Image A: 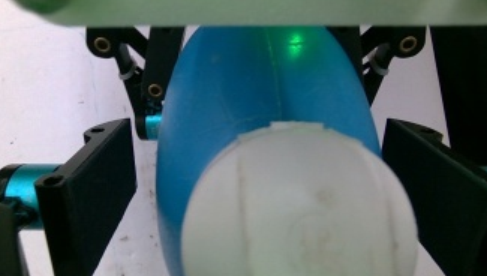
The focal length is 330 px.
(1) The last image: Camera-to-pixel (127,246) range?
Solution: The camera is 27.7 centimetres from pixel (127,246).
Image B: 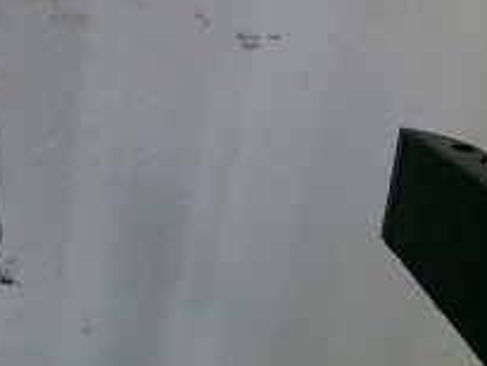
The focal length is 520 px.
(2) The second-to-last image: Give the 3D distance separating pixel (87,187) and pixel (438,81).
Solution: My estimate is 30.5 centimetres.
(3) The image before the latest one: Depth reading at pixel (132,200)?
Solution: Its depth is about 27.8 centimetres.
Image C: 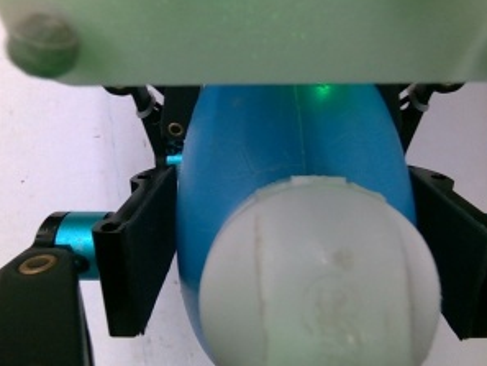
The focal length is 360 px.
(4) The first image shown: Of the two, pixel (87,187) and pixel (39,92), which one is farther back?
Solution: That's pixel (39,92).
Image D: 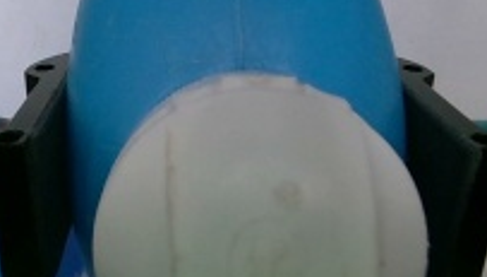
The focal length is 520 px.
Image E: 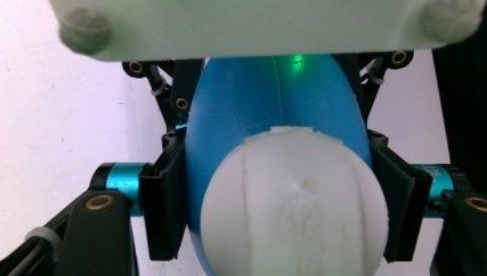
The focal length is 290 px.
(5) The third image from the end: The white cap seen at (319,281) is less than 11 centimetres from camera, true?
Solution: Yes
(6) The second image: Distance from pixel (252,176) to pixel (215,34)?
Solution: Straight line: 6.0 centimetres.
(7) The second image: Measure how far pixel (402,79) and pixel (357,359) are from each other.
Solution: Approximately 12.7 centimetres.
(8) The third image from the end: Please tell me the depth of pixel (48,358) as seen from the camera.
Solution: Close to 5.0 centimetres.
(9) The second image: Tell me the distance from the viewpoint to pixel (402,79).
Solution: 21.1 centimetres or so.
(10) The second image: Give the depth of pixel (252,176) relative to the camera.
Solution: It's 21.6 centimetres away.
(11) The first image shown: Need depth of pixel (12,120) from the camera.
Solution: Maybe 27.8 centimetres.
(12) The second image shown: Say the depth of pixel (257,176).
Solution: Approximately 21.6 centimetres.
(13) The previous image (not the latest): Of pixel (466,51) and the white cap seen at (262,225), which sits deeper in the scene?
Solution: Pixel (466,51) is more distant.
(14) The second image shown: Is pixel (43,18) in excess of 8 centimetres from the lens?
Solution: Yes
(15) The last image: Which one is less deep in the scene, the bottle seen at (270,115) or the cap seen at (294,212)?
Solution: The cap, by the look of it.
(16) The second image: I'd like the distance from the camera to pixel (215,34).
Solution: Somewhere near 19.5 centimetres.
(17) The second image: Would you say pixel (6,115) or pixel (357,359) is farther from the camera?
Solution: It's pixel (357,359).
